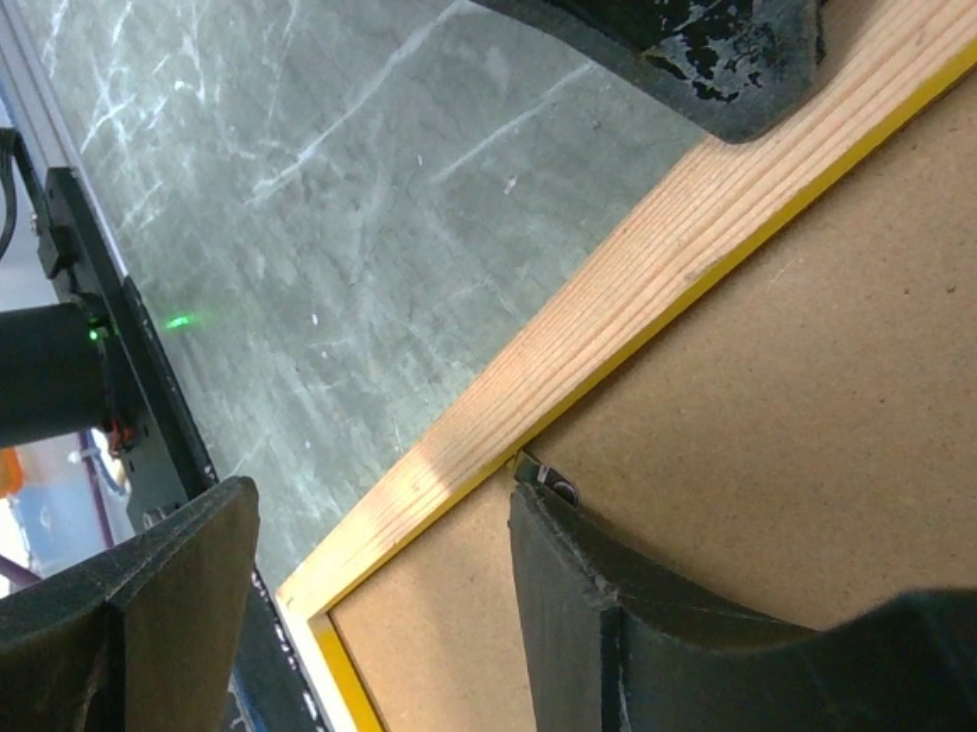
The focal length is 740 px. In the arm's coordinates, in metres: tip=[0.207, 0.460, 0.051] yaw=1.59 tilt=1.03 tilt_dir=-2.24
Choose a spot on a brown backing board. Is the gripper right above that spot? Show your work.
Brown backing board: pixel (844, 447)
Spot straight below the gripper: (458, 471)
Error right in the image ≈ 0.072 m
Error up in the image ≈ 0.025 m
Image right, in the arm's axes = (cos(yaw), sin(yaw)) = (cos(1.59), sin(1.59)) = (-0.019, 1.000)
Image up, in the arm's axes = (-sin(yaw), cos(yaw)) = (-1.000, -0.019)
Move = error right × image right + error up × image up = 0.072 × (-0.019, 1.000) + 0.025 × (-1.000, -0.019) = (-0.026, 0.072) m
Target = tip + move = (0.207, 0.460) + (-0.026, 0.072) = (0.181, 0.532) m
Length of the move = √((-0.026)² + 0.072²) = 0.077 m
Lined up (within 0.02 m)? 0.077 ≥ 0.02, so no
